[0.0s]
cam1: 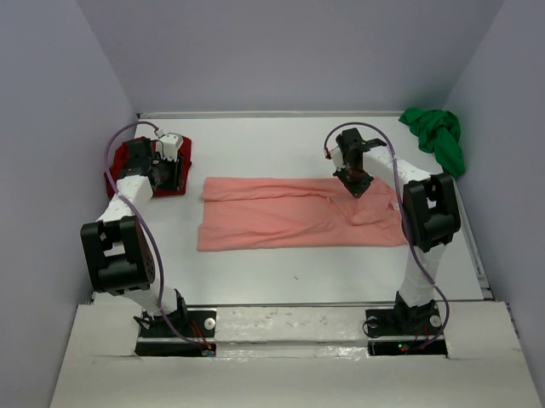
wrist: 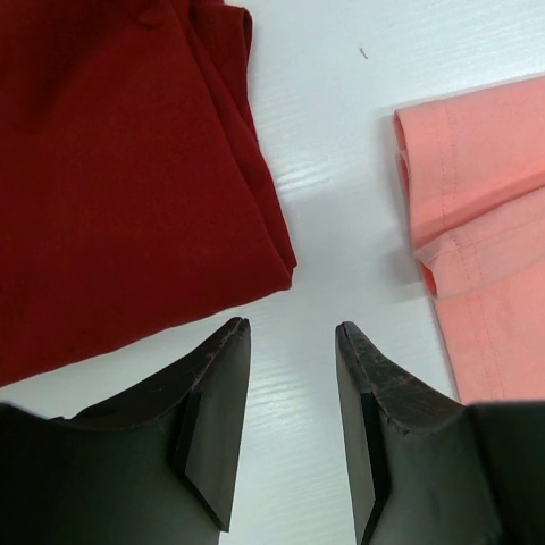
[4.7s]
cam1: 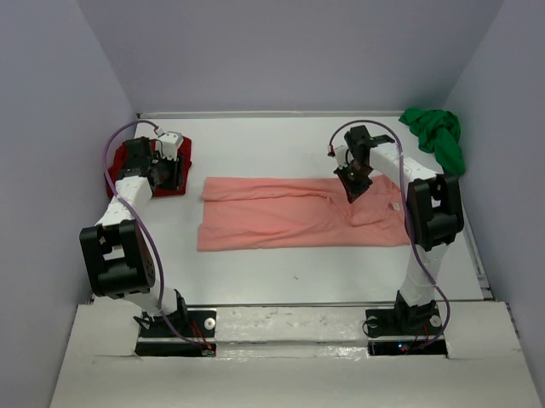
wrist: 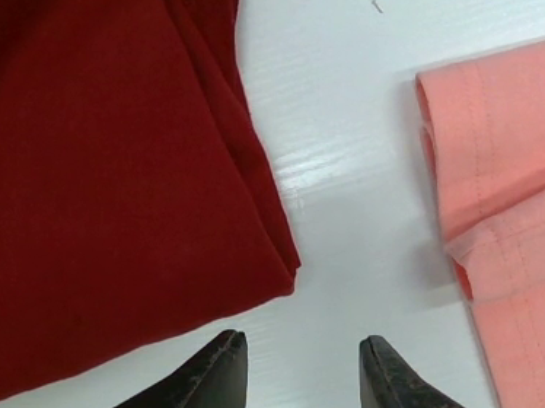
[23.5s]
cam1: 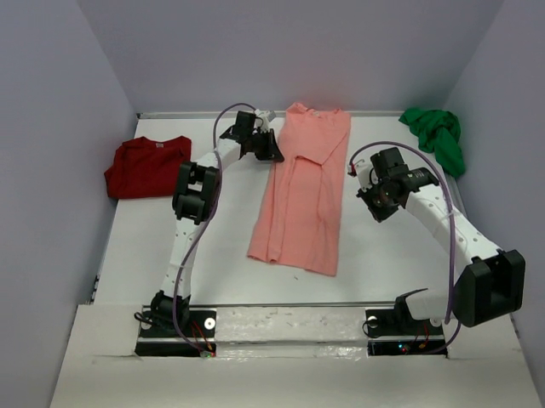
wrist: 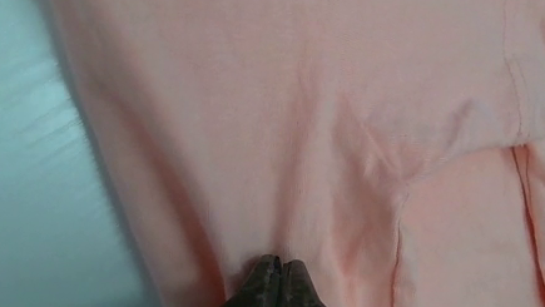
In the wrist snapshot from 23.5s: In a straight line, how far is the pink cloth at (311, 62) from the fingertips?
roughly 6.7 cm

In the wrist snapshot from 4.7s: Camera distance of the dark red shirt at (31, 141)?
Looks like 21.2 cm.

